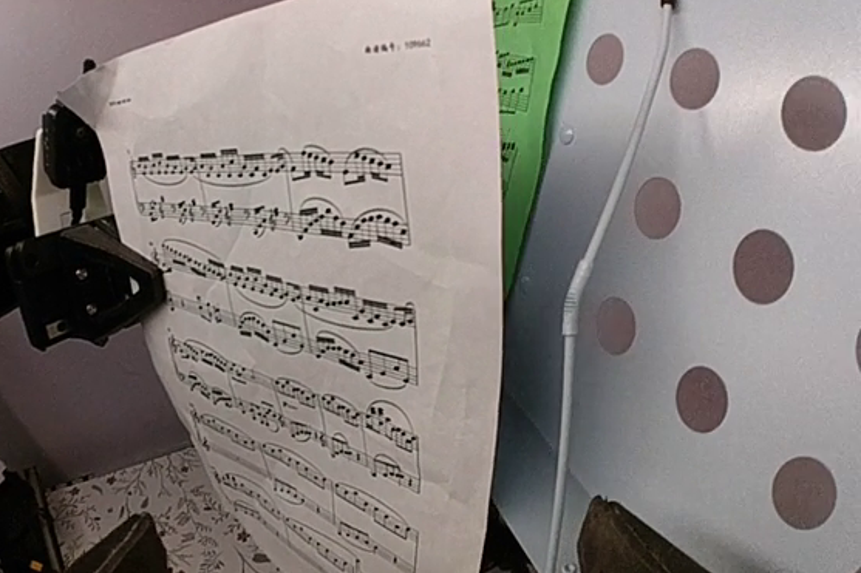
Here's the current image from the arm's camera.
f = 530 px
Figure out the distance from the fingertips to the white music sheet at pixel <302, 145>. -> That's about 10.7 cm.
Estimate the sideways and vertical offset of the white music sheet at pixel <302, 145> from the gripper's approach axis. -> It's 2.0 cm to the left and 5.7 cm up in the gripper's frame.
